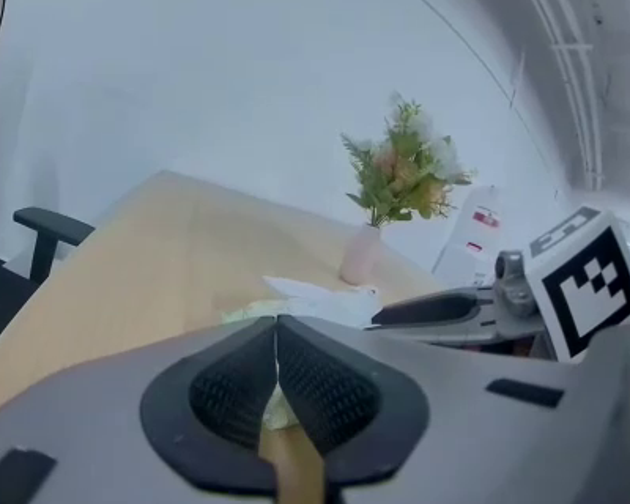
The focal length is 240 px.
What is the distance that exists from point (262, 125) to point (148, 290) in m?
0.830

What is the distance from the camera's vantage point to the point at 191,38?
576 mm

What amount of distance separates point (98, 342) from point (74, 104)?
0.988 meters

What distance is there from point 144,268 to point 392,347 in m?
0.287

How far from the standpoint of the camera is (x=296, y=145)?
37.00 inches

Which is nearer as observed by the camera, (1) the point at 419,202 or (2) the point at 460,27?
(1) the point at 419,202

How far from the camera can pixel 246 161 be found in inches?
34.63

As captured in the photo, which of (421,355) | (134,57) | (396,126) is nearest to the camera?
(421,355)

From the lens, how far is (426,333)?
0.522 ft

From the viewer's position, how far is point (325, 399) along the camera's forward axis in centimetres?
8.6

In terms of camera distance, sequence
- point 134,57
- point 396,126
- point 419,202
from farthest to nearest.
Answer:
1. point 134,57
2. point 419,202
3. point 396,126

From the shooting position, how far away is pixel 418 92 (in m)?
1.089

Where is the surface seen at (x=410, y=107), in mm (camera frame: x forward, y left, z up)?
(310, -151, 209)

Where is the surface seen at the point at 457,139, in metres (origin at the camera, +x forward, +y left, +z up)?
(1.362, -0.962, 0.693)

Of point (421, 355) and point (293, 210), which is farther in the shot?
point (293, 210)

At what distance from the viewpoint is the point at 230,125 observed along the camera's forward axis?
0.790 meters

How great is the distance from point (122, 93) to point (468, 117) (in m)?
1.955

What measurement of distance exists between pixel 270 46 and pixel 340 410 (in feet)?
3.543

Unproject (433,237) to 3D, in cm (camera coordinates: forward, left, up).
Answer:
(163.2, -83.9, 8.5)

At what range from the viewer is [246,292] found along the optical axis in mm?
319

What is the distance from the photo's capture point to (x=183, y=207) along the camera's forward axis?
495mm

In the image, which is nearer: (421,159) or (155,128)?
(421,159)

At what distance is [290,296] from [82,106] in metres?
1.029
